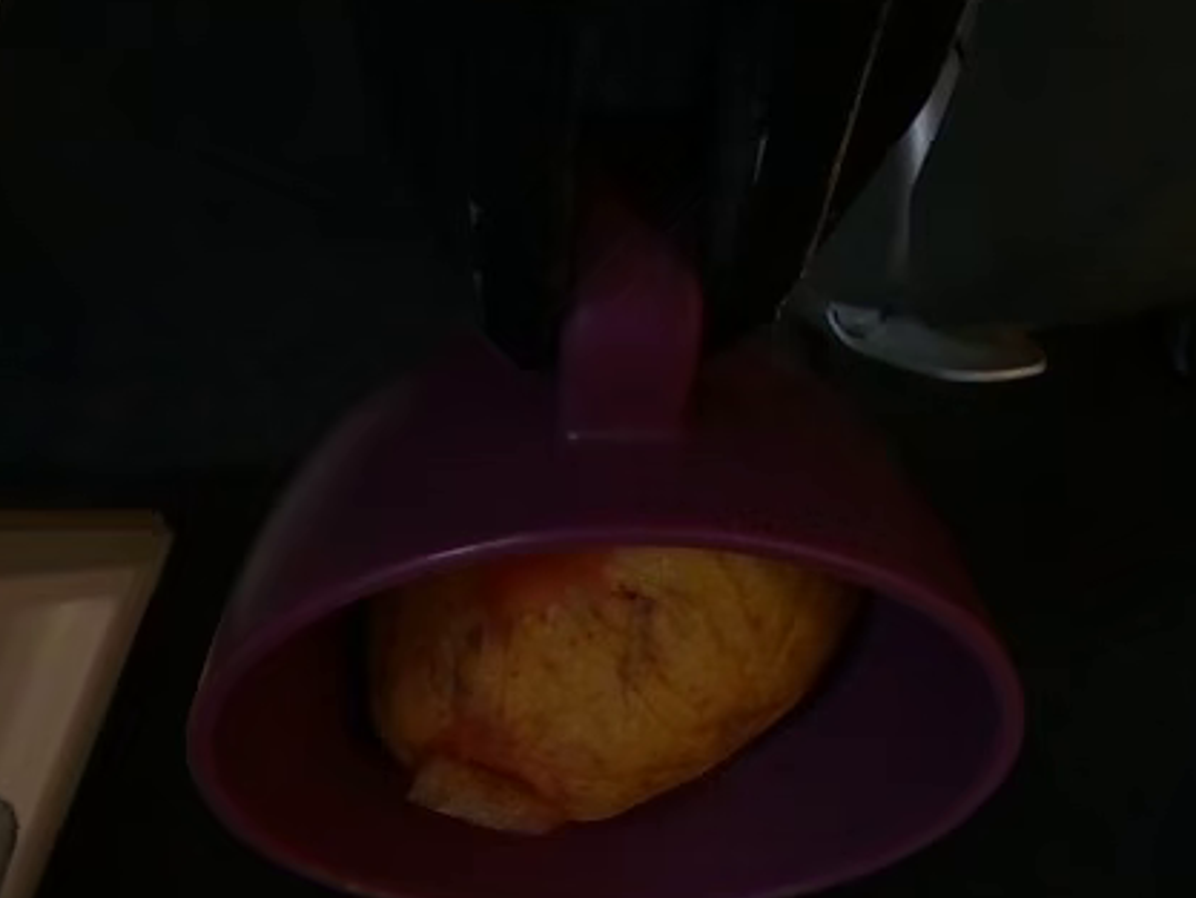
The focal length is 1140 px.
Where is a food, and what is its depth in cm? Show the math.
Position in the image: (554, 689)
Edges: (373, 707), (819, 669)
Apparent size = √((819 − 373)² + (707 − 669)²) = 448 px
Real size ≈ 5.6 cm
Distance from the camera = focal length × real size / apparent size = 1140 × 5.6 / 448 = 14.2 cm
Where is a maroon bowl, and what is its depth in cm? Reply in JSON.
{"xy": [681, 483], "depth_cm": 9.0}
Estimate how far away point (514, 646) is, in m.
0.13
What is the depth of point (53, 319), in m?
0.70
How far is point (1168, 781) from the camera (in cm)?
61.5
